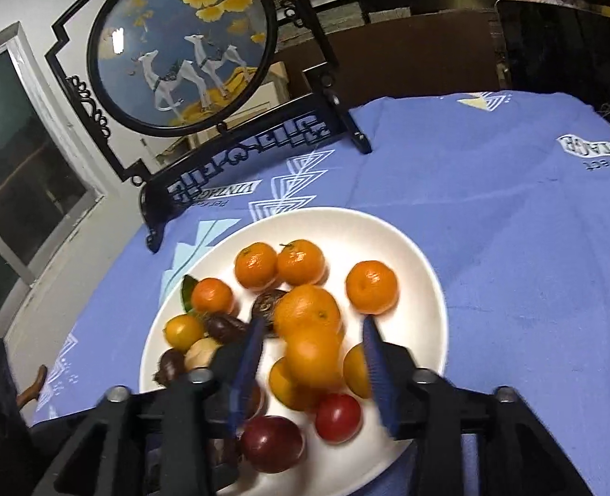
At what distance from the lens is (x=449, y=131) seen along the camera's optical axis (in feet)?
1.17

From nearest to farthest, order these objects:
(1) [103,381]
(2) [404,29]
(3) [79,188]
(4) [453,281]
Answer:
(4) [453,281] < (1) [103,381] < (2) [404,29] < (3) [79,188]

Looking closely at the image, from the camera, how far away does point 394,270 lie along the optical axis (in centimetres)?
20.8

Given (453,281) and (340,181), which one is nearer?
(453,281)

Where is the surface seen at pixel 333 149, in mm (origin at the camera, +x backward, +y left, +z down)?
(-446, -45, -160)

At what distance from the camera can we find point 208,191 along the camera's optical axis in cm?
48.2

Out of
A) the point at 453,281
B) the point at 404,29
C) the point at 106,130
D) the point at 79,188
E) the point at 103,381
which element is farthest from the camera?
the point at 79,188

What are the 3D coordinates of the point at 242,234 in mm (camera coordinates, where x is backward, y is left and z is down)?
(-295, 65, -15)

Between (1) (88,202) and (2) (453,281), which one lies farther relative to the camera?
(1) (88,202)

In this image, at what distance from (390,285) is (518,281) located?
0.11 m

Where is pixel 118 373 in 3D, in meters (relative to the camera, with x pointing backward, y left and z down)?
(-0.271, 0.229, 0.152)

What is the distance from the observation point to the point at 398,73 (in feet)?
2.92

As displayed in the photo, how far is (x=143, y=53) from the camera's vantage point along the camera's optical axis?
30.8cm

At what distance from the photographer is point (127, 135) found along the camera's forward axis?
115.6 centimetres

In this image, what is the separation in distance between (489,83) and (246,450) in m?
1.18

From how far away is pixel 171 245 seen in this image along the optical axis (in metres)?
0.43

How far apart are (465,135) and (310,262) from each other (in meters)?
0.30

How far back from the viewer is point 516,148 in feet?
0.89

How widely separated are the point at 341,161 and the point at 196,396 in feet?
1.27

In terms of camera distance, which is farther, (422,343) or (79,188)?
(79,188)

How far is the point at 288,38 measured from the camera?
966 millimetres

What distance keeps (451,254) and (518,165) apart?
15.9 cm

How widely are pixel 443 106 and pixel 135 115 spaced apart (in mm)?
519
